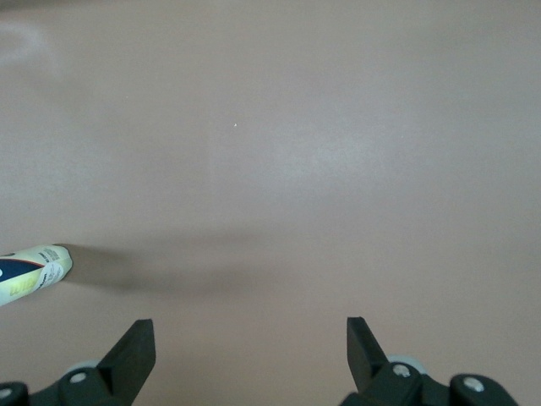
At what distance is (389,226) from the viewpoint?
61.9 cm

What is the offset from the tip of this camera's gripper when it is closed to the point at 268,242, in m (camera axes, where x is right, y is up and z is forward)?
(0.003, -0.012, 0.458)

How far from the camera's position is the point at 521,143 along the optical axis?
0.608 metres

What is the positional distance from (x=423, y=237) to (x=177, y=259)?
471 millimetres

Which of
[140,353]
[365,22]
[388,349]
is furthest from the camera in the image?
[388,349]

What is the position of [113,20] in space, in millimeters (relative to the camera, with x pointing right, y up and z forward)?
(-293, 339, 597)

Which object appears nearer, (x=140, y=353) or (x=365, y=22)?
(x=140, y=353)

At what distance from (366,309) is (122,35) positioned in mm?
691

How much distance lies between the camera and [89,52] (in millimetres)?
601

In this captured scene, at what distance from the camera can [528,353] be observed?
633mm

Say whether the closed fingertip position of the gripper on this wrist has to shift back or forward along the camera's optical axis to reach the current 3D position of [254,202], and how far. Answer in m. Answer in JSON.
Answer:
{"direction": "forward", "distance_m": 0.453}

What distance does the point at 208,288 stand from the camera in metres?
0.627

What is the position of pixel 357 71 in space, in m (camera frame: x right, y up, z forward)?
(0.156, 0.245, 0.602)

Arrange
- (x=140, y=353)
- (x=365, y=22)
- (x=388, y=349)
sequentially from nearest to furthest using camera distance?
(x=140, y=353) → (x=365, y=22) → (x=388, y=349)

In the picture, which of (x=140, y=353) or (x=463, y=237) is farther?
(x=463, y=237)

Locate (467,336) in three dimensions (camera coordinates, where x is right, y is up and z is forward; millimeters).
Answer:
(379, -257, 632)

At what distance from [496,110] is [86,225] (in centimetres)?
80.3

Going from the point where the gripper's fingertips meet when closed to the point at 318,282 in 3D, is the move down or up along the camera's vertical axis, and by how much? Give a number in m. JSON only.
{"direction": "down", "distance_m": 0.089}

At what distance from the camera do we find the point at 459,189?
2.014 feet

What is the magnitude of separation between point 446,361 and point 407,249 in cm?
23.9

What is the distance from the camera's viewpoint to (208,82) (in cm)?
60.4

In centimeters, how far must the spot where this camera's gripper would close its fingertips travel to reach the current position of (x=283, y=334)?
50.8

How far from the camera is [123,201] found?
617 millimetres

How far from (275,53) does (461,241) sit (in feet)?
1.637

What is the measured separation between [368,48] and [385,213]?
30.7cm

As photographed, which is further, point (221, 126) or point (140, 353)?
point (221, 126)

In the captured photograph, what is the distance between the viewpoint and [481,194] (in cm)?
61.4
